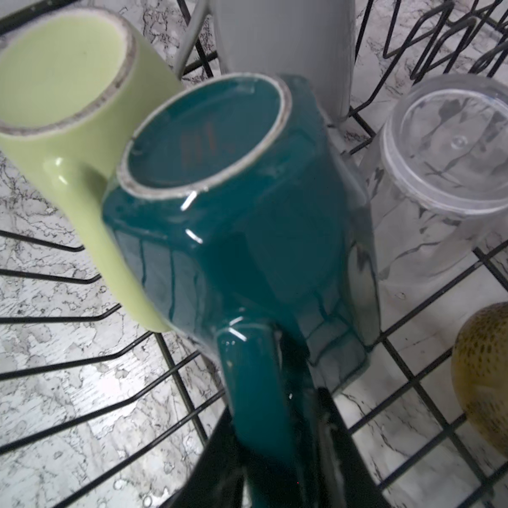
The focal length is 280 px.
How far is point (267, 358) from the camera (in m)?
0.07
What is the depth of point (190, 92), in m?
0.08
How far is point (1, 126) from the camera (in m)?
0.09
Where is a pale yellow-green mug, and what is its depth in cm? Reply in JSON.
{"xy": [70, 87], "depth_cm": 9.0}
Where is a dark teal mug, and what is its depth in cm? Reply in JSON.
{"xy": [237, 217], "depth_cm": 5.8}
